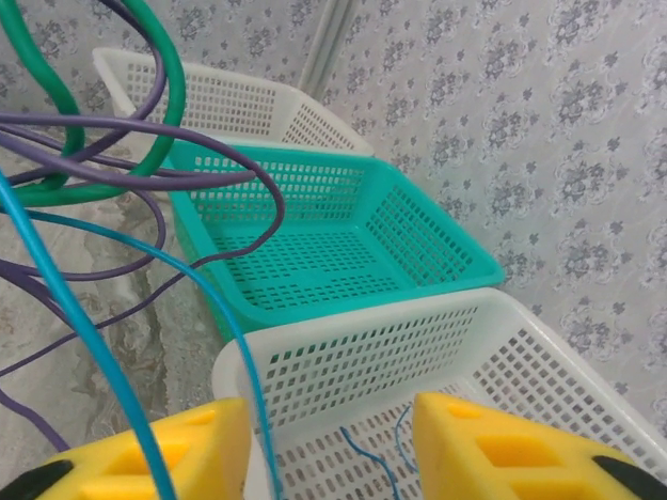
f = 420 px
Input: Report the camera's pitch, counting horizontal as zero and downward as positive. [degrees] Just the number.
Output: 33
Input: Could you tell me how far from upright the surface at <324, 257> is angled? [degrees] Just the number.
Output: 90
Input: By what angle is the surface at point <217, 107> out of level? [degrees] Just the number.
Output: 77
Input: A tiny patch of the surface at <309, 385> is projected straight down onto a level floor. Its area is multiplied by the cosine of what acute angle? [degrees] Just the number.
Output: 75
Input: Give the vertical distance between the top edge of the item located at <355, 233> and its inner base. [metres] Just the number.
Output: 0.102
